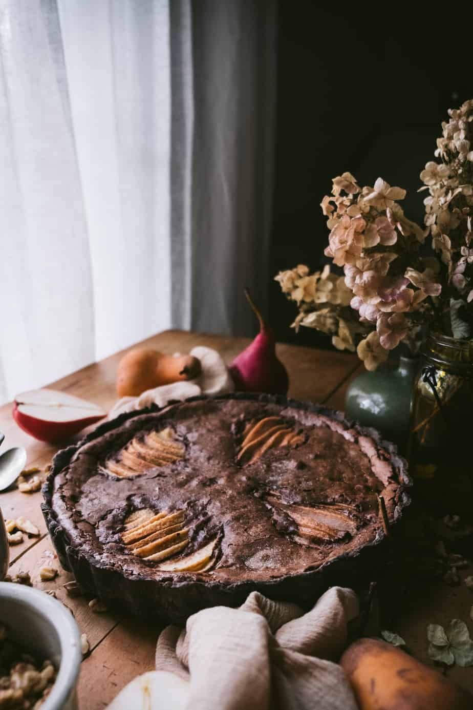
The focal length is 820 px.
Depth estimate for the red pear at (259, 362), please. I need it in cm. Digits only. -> 75.0
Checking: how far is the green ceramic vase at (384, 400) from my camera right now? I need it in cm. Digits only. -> 65.0
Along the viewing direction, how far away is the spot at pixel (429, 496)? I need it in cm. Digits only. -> 59.6
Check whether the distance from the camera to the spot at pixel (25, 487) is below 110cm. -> Yes
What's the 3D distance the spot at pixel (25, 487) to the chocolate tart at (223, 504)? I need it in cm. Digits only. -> 15.9
